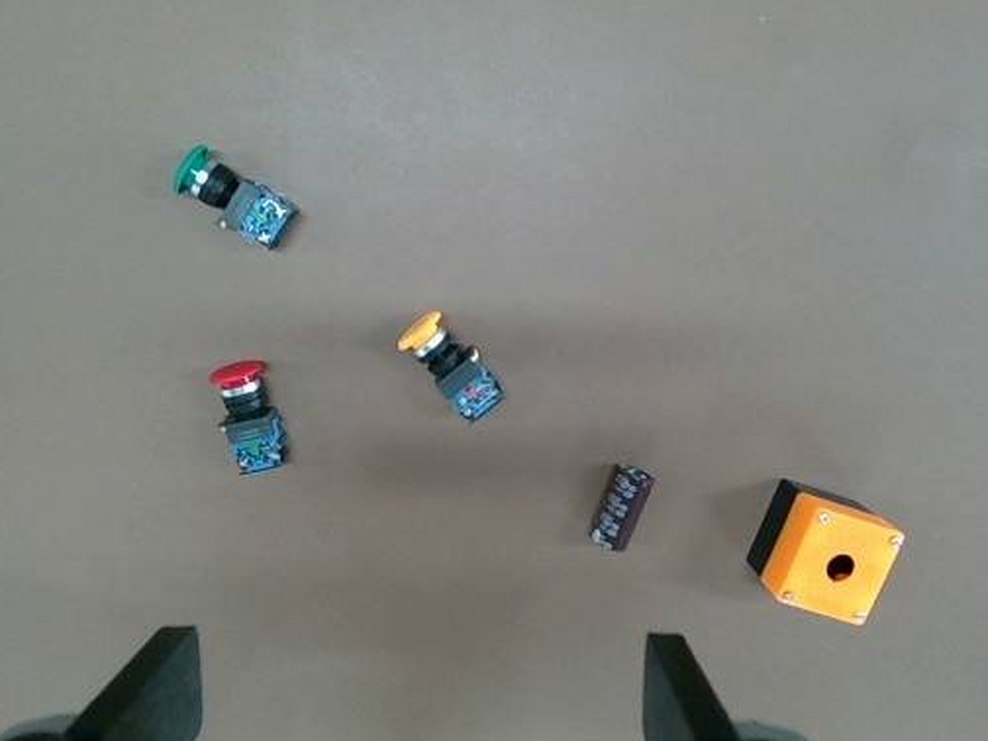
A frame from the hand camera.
[INFO] fingertip plane to the orange-capped button at column 449, row 365: 15 inches
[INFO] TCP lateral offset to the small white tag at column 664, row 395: small white tag not visible
[INFO] red button (x, y): column 244, row 414
